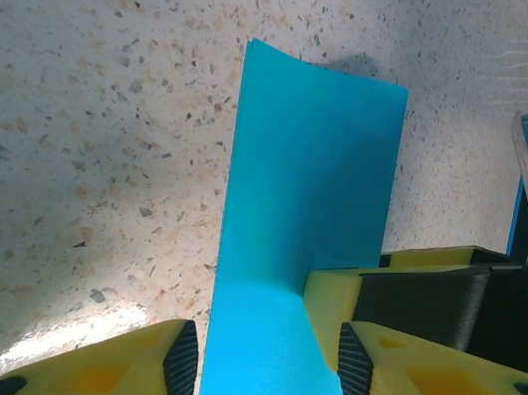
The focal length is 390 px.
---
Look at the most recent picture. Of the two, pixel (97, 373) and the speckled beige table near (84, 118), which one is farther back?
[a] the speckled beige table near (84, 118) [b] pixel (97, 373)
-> [a] the speckled beige table near (84, 118)
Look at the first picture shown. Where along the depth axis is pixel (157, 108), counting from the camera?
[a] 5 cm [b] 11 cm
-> [b] 11 cm
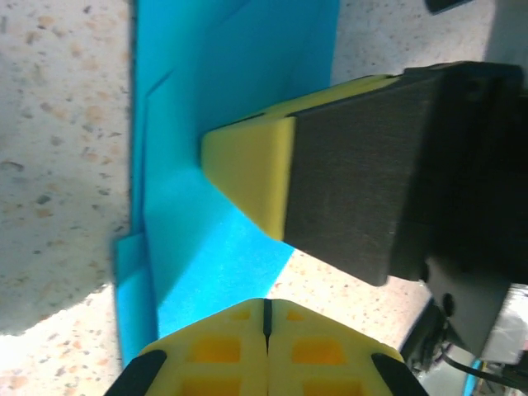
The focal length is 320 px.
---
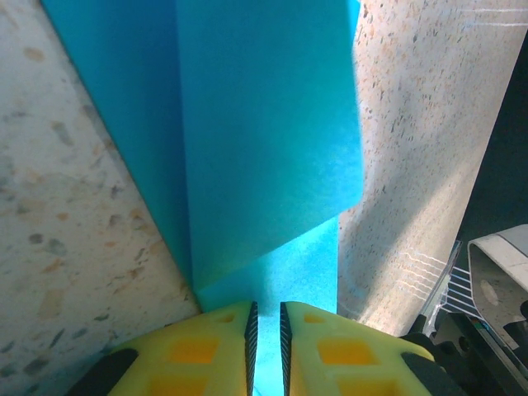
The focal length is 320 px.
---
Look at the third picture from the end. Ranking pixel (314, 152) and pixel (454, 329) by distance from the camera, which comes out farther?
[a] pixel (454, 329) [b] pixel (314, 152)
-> [b] pixel (314, 152)
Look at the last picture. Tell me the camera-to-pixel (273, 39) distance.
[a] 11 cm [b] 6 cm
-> [b] 6 cm
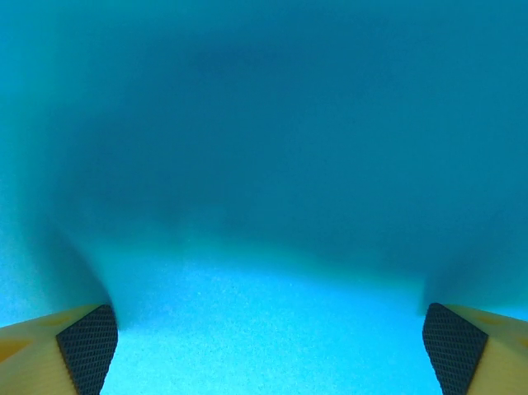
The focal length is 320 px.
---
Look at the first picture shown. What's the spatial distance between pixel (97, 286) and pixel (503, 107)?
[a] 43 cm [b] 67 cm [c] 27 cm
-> [a] 43 cm
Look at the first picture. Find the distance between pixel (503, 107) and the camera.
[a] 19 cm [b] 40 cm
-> [b] 40 cm
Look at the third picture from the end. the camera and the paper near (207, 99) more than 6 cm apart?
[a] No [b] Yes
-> [b] Yes
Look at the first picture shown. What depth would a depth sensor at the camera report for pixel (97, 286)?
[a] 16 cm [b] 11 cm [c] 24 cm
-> [b] 11 cm
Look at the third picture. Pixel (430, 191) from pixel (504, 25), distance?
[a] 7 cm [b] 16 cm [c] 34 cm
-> [b] 16 cm
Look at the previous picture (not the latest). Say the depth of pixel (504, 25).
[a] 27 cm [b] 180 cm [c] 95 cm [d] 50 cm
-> [a] 27 cm
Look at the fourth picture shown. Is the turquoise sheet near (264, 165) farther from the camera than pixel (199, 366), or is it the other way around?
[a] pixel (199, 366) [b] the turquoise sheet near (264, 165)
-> [a] pixel (199, 366)
